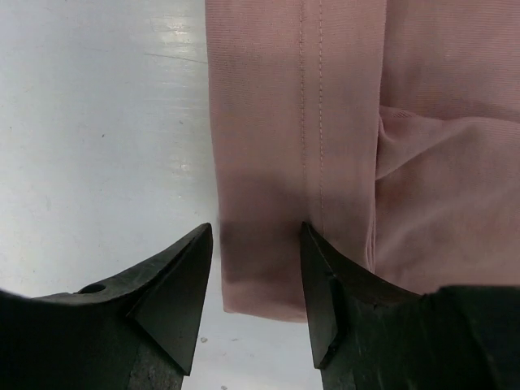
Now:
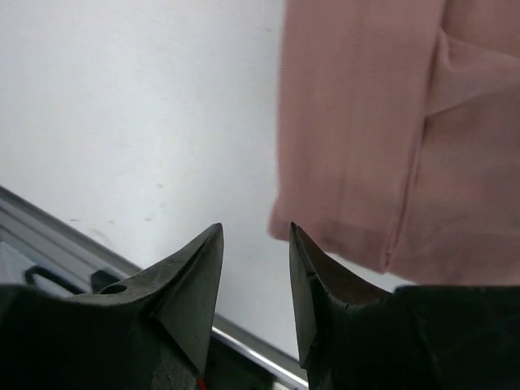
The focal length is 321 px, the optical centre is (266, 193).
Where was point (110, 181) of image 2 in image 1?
out of view
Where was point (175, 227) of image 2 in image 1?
hidden
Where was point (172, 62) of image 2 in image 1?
[5, 171]
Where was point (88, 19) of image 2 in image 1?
out of view
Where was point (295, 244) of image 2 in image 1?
on the gripper
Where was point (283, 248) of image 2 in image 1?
hidden
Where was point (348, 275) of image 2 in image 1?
on the gripper
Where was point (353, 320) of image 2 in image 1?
on the gripper
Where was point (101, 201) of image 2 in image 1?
out of view
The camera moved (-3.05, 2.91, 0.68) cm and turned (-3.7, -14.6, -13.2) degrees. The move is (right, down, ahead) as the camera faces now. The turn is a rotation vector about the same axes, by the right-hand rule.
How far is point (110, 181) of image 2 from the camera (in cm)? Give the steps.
Match in image 1: out of view, so can't triangulate
Estimated depth: about 26.3 cm
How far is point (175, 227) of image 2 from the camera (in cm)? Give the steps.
Match in image 1: hidden, so can't triangulate
Estimated depth: about 24.1 cm
